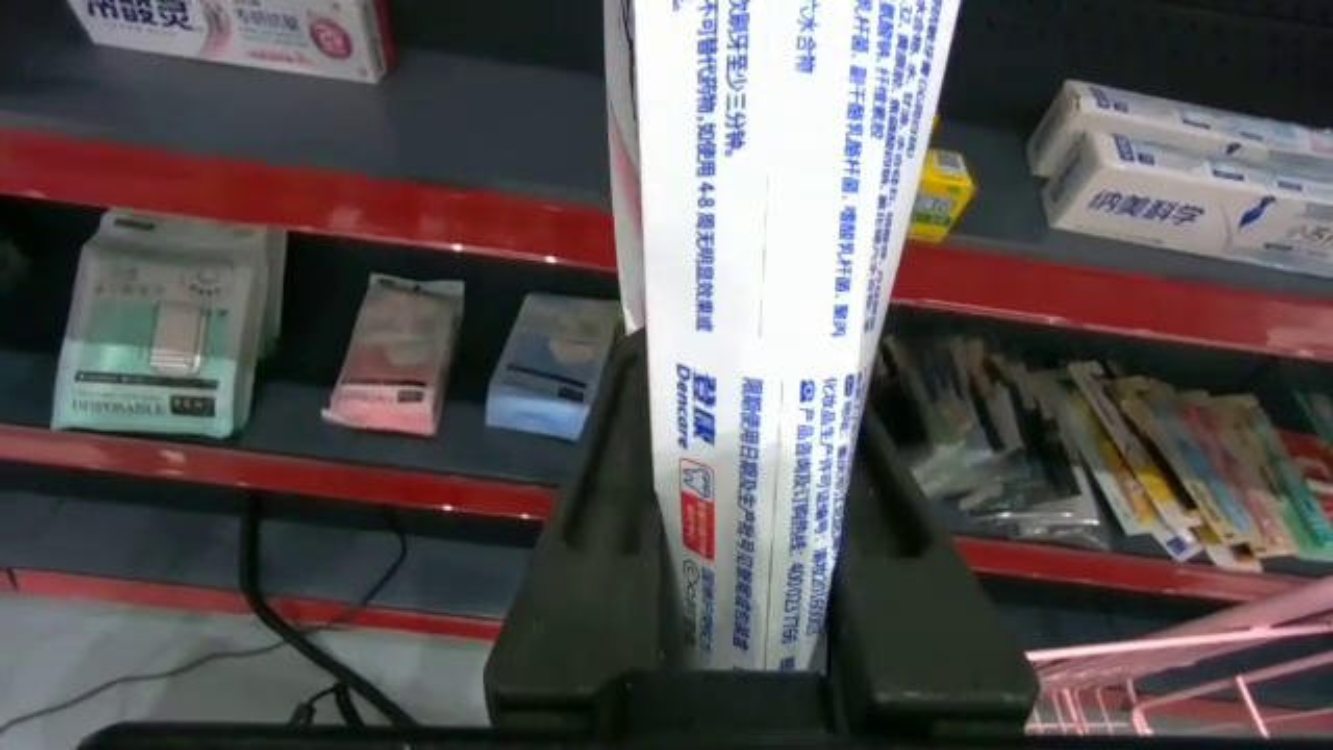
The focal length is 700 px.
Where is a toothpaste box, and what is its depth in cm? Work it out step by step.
Position in the image: (321, 38)
Edges: (96, 41), (386, 41)
Span in the image = 386 - 96 = 290 px
Actual span: about 19.6 cm
Distance from the camera = focal length * actual span / span in the image = 700 * 19.6 / 290 = 47.3 cm
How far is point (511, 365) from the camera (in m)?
0.81
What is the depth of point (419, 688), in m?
1.08
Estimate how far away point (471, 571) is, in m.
1.08
